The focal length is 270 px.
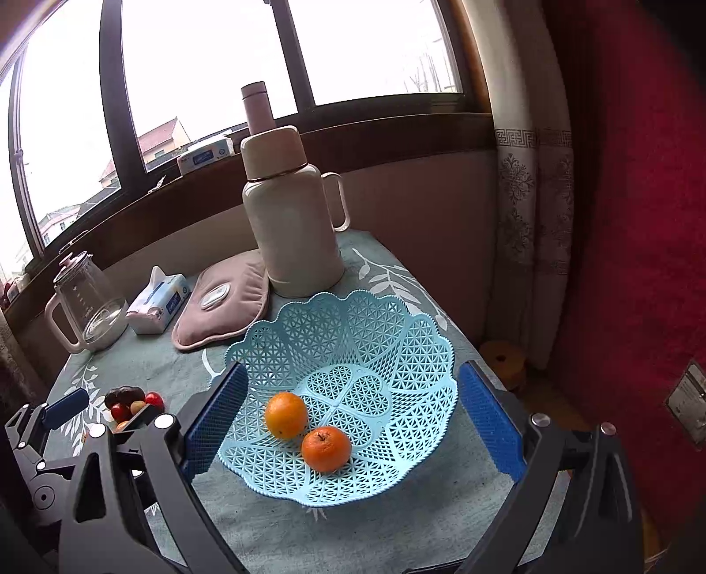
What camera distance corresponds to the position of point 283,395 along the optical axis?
0.22 metres

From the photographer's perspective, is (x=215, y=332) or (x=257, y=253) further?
(x=257, y=253)

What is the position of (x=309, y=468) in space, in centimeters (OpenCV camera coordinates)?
(-3.3, 14.4, 18.3)

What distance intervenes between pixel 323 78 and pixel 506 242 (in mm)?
723

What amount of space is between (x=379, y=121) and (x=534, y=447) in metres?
0.67

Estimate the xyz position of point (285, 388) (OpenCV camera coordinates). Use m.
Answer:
(-0.068, 0.103, 0.266)

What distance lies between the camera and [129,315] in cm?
38.1

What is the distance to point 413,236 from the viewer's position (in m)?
0.73

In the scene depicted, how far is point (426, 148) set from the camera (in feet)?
2.02

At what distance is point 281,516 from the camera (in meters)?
0.16

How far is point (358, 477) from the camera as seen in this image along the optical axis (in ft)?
0.54

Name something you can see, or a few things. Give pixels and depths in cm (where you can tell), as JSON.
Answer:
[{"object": "red curtain", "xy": [640, 220]}, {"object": "light blue lattice basket", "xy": [353, 326], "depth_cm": 29.3}]

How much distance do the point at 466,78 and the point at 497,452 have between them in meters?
0.96

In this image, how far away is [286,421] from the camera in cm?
20.1

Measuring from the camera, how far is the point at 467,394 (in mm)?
99

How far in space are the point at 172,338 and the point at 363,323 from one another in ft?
0.99

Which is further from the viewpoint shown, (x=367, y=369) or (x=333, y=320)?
(x=333, y=320)

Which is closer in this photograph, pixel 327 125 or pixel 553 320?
pixel 327 125
